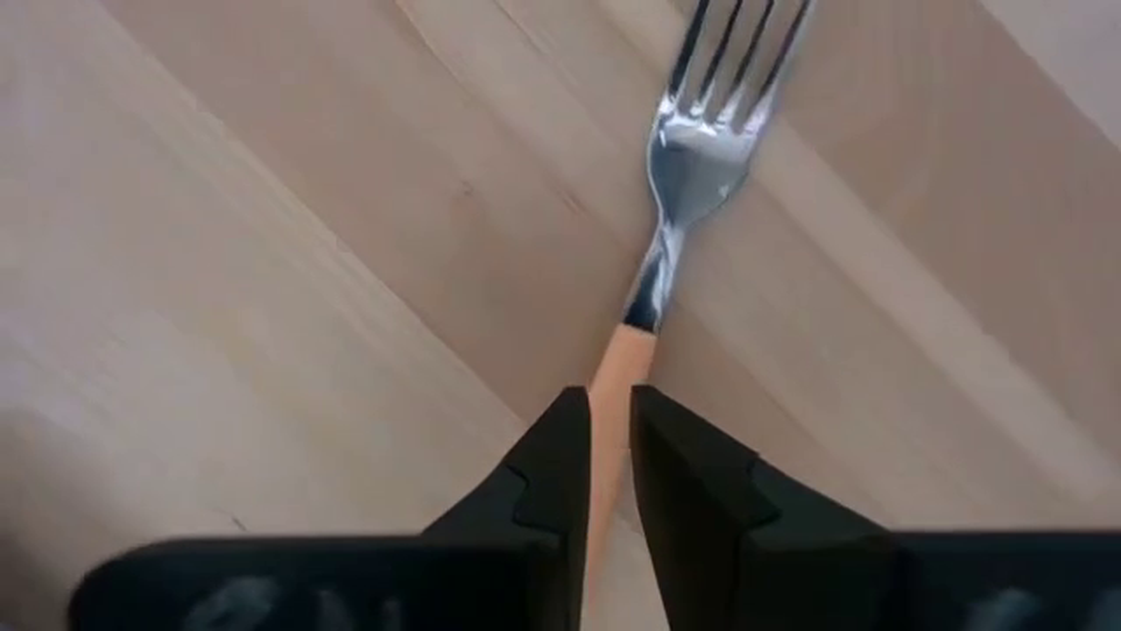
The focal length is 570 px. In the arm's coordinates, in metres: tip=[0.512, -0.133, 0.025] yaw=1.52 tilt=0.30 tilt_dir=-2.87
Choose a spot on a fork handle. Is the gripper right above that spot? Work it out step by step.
Fork handle: at (627, 356)
Where the gripper would land: (614, 391)
Error right in the picture ≈ 0.003 m
Error up in the picture ≈ 0.008 m
Picture right, in the arm's axes = (cos(yaw), sin(yaw)) = (cos(1.52), sin(1.52)) = (0.051, 0.999)
Picture up, in the arm's axes = (-sin(yaw), cos(yaw)) = (-0.999, 0.051)
Move = error right * picture right + error up * picture up = 0.003 * (0.051, 0.999) + 0.008 * (-0.999, 0.051) = (-0.008, 0.003) m
New position = tip + move = (0.512, -0.133) + (-0.008, 0.003) = (0.504, -0.130) m
Length of the move = sqrt((-0.008)^2 + 0.003^2) = 0.009 m
Lined up (within 0.02 m)? 0.009 < 0.02, so yes
